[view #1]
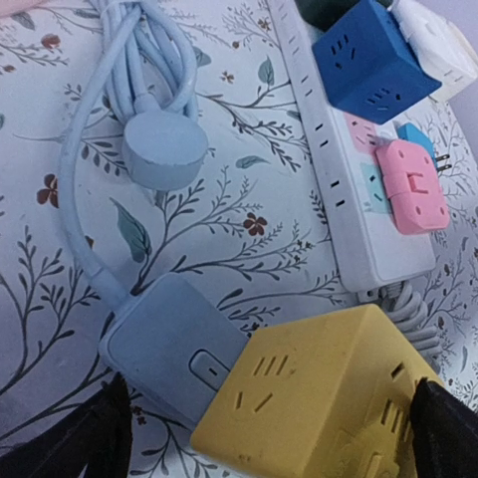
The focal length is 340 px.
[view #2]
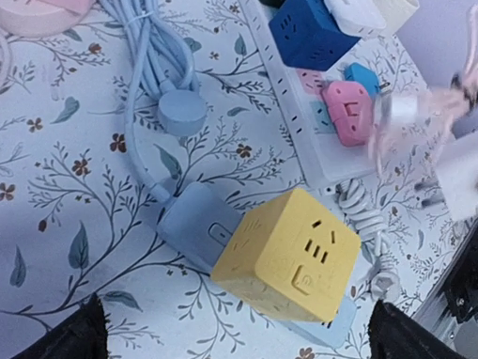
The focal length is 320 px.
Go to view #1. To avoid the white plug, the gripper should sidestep left.
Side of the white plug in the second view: left.
